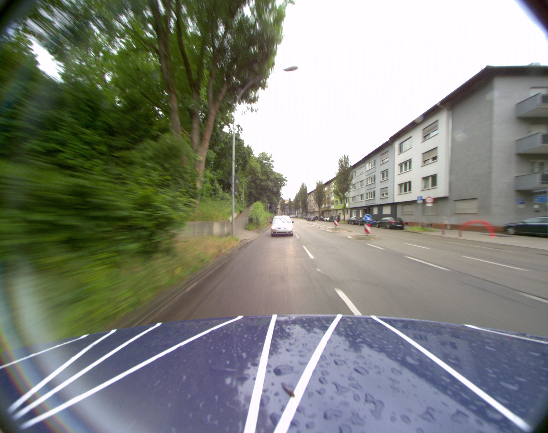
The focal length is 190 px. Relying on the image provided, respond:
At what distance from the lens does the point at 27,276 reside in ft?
8.43

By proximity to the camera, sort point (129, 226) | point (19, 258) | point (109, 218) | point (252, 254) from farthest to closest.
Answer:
point (252, 254)
point (129, 226)
point (109, 218)
point (19, 258)

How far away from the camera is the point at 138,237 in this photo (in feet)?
14.0

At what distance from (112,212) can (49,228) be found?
0.80 meters

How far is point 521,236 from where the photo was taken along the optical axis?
13939 mm

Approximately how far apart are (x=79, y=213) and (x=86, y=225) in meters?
0.34

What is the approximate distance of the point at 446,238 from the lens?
45.1 feet

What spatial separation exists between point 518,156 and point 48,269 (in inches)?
1060

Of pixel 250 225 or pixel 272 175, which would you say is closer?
pixel 250 225

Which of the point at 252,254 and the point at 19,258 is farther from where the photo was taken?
the point at 252,254

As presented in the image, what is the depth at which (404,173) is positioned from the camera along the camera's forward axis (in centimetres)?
2669

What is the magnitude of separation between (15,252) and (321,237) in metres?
12.8

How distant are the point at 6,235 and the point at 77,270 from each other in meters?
1.03

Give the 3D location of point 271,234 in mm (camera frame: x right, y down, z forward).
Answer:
(-301, 1377, 17078)

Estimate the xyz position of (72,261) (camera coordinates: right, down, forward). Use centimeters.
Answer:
(-339, 71, 322)

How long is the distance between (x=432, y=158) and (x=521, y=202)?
8.57 meters

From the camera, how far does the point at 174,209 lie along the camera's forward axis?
5376 mm

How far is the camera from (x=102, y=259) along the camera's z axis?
10.2 feet

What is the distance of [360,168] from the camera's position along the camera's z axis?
42230mm

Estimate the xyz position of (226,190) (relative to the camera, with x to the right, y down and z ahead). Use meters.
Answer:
(-7.18, -4.20, 28.49)

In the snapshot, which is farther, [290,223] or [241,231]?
[241,231]

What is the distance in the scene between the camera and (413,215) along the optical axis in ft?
83.2

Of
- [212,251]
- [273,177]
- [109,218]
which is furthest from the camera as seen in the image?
[273,177]
